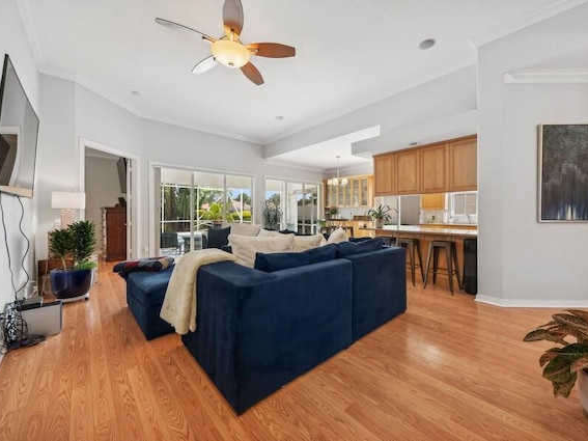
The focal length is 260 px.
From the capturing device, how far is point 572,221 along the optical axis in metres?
2.91

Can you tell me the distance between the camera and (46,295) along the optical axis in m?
3.66

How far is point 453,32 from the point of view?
291cm

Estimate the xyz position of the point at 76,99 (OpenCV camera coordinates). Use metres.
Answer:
(-3.17, -1.78, 4.08)

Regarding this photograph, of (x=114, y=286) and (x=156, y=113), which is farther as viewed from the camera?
(x=156, y=113)

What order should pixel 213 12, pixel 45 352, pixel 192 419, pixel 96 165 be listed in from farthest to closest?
pixel 96 165
pixel 213 12
pixel 45 352
pixel 192 419

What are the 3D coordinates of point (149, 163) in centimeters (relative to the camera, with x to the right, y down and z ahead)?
(-288, -115, 552)

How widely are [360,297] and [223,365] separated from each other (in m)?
1.26

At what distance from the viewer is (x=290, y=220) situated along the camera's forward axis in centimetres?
875

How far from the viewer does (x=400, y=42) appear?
10.1 feet

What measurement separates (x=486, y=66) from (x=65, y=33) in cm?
493

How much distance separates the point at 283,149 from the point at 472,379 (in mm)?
5944

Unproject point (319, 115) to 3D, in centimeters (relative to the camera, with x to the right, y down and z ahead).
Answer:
(56, -218, 548)

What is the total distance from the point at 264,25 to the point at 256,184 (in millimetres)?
4586

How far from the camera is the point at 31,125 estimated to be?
268 centimetres

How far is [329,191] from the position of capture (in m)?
9.59

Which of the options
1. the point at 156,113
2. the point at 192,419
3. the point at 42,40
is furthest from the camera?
the point at 156,113

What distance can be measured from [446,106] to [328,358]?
3.80 m

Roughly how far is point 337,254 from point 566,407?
1.67 m

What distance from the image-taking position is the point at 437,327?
252cm

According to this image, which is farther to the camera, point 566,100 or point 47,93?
point 47,93

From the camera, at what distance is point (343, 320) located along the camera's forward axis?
6.93ft

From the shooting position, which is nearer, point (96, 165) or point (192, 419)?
point (192, 419)
